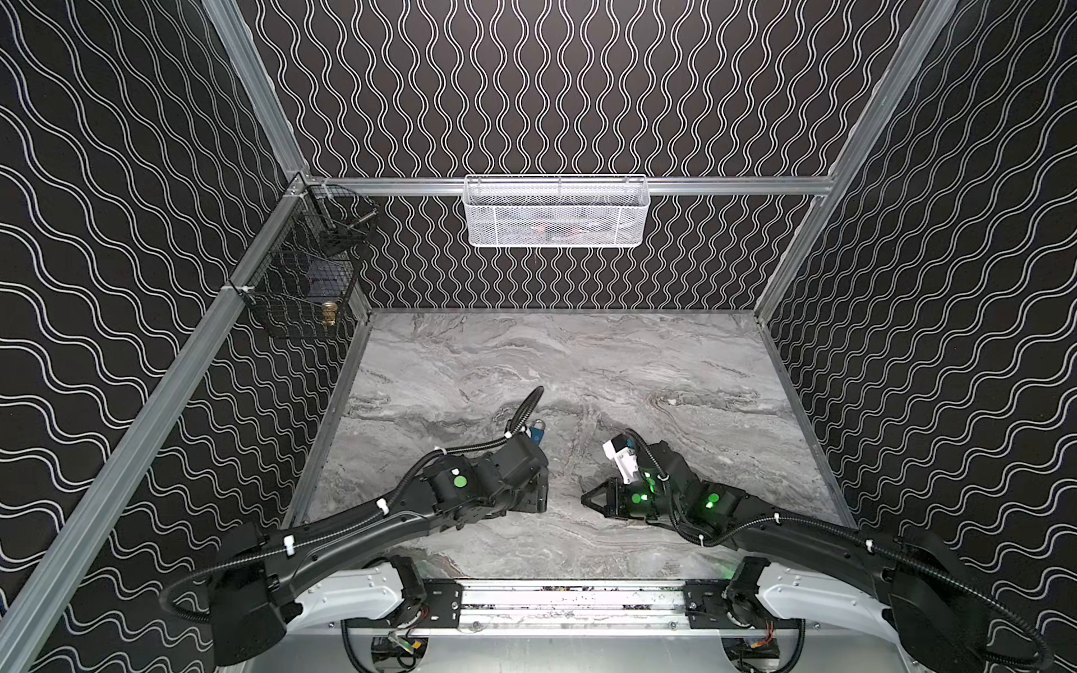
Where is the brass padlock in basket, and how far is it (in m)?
(329, 308), 0.823 m
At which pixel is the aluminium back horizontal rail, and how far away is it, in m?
(818, 184), 0.936 m
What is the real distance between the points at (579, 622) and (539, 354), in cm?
61.5
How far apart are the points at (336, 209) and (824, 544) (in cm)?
112.1
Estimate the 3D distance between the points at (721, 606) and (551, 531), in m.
0.330
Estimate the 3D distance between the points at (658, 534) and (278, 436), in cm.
80.4
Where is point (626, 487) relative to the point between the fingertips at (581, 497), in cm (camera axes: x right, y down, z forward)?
7.0, -4.1, -7.0
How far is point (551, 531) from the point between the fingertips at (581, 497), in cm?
12.0
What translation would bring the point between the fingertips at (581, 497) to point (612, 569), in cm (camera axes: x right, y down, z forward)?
6.0, 14.2, 1.2
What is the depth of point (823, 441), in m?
0.998
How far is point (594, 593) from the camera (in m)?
0.777
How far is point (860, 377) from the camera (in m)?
0.864
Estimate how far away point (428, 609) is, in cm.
74.8
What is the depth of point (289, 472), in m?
0.923
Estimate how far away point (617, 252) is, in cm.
111.3
